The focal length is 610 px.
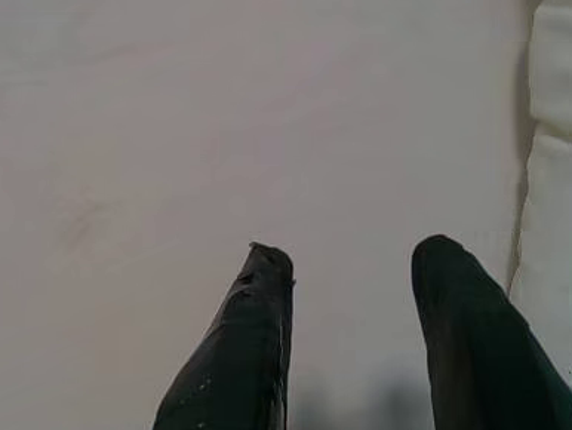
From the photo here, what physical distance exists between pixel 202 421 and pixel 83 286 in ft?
0.76

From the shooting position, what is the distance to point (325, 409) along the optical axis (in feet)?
0.76

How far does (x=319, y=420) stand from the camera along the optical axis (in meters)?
0.23

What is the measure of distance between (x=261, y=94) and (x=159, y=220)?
0.286 feet

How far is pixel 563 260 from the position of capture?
0.20 metres

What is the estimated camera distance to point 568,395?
0.07 m

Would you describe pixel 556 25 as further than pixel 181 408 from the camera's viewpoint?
Yes

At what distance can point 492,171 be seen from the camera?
0.856 feet

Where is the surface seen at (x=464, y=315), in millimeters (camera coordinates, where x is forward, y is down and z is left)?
(81, 13, -24)

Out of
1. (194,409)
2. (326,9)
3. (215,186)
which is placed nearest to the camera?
(194,409)

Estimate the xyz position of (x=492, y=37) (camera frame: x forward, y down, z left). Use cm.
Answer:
(30.1, -8.9, -10.3)

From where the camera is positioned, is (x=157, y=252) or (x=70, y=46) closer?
(x=157, y=252)

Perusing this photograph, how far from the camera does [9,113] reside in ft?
1.19

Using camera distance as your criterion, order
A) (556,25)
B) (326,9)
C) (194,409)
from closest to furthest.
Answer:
(194,409) < (556,25) < (326,9)

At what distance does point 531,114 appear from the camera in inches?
10.68

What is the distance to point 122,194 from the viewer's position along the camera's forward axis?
0.30m

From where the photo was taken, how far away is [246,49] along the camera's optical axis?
1.125ft

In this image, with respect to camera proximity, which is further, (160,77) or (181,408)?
(160,77)

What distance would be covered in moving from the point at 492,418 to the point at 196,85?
295 millimetres

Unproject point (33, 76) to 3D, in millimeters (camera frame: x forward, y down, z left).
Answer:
(379, -87, 159)

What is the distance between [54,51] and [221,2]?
11.4cm

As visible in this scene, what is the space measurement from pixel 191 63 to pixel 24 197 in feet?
0.39
